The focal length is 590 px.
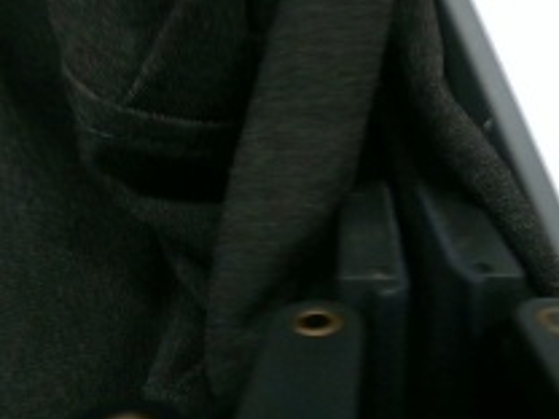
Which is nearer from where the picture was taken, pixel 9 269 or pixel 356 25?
pixel 356 25

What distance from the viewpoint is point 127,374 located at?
0.492 feet

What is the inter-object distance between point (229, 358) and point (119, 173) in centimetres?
5.0

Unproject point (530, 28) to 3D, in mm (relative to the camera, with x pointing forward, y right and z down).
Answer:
(194, 88, -64)

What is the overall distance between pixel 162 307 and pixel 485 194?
0.098 metres

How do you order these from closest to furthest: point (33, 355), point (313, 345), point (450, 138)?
point (313, 345)
point (450, 138)
point (33, 355)

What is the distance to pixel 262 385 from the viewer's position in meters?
0.062

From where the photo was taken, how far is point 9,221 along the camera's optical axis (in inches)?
6.27

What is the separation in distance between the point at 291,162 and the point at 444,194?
2.5 cm

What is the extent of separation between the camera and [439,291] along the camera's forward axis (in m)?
0.079

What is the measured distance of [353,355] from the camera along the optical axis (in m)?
0.065

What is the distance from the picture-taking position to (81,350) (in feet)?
0.491

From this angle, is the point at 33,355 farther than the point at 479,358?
Yes

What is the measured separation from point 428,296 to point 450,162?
2.3cm

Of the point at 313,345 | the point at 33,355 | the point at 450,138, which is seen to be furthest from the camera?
the point at 33,355

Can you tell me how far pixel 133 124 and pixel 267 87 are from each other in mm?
34

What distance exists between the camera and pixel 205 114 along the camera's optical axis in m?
0.118

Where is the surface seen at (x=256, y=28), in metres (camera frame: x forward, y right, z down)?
(0.116, -0.004, -0.036)

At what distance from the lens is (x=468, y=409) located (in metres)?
0.078

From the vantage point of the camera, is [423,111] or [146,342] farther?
[146,342]

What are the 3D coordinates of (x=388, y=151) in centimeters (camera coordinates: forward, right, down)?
(11.2, 2.1, -1.1)

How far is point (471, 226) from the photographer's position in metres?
0.084

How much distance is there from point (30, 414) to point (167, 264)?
4.7cm
